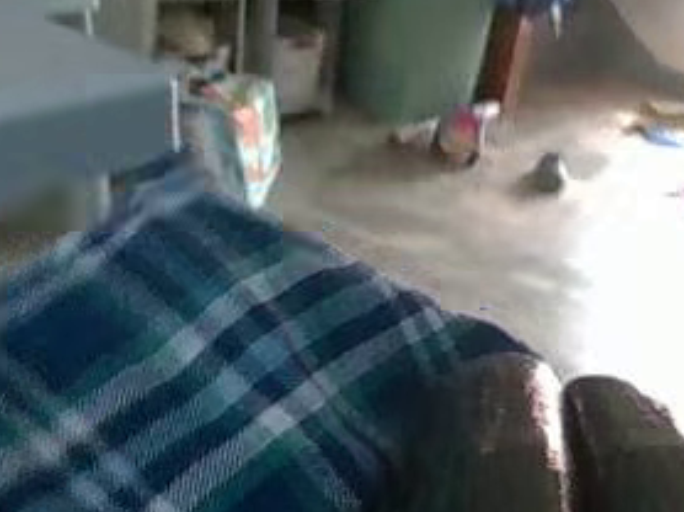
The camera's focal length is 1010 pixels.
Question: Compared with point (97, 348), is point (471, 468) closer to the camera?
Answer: Yes

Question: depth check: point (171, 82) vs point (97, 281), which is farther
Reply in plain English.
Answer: Of point (171, 82) and point (97, 281), the one with the larger depth is point (171, 82).

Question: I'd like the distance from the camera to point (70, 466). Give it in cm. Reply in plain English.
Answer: The picture puts point (70, 466) at a depth of 9.3 centimetres.

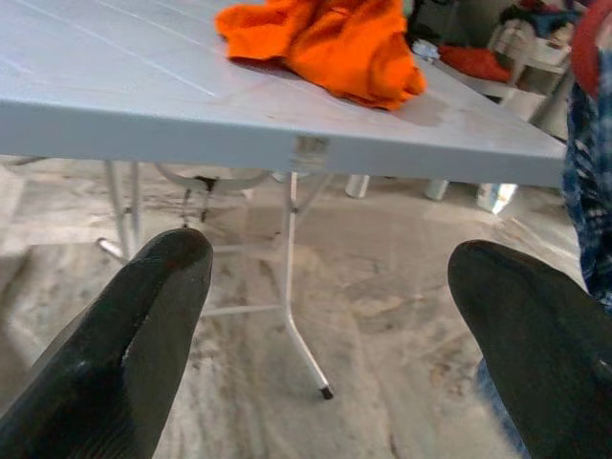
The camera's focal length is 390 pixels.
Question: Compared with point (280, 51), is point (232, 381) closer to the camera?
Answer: No

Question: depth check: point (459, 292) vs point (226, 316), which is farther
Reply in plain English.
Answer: Of point (459, 292) and point (226, 316), the one with the larger depth is point (226, 316).

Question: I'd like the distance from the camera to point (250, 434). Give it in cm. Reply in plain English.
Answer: The picture puts point (250, 434) at a depth of 83.6 centimetres.

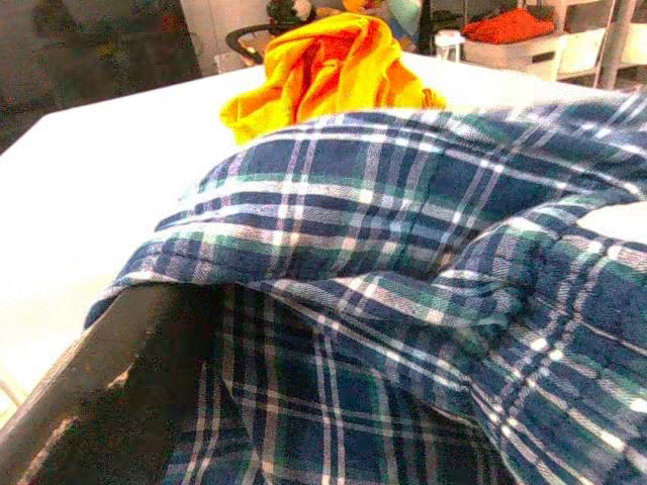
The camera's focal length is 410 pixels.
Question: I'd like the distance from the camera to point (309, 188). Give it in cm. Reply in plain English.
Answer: The picture puts point (309, 188) at a depth of 8.5 centimetres.

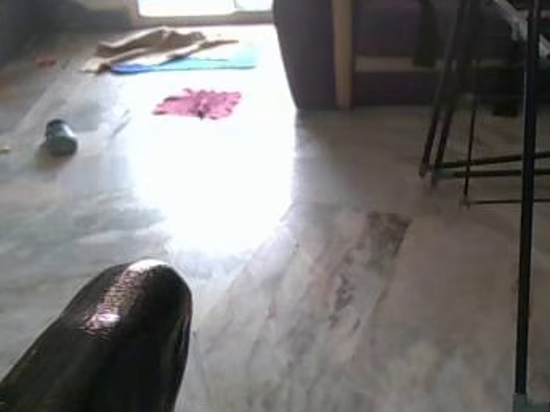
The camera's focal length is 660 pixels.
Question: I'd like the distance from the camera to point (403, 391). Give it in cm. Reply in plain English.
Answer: The picture puts point (403, 391) at a depth of 105.2 centimetres.

